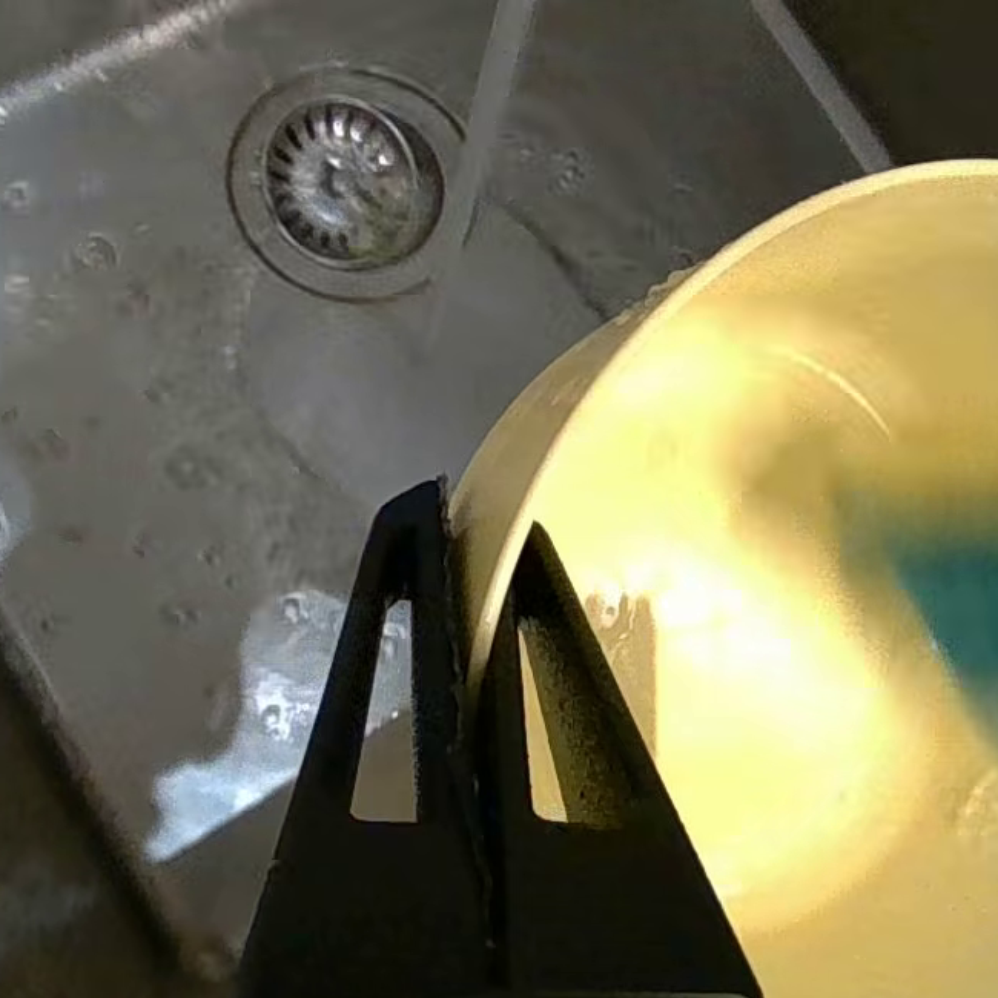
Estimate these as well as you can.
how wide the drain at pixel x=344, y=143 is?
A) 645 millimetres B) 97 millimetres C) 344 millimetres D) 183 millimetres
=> B
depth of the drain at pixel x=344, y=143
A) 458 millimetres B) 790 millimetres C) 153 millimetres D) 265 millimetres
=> A
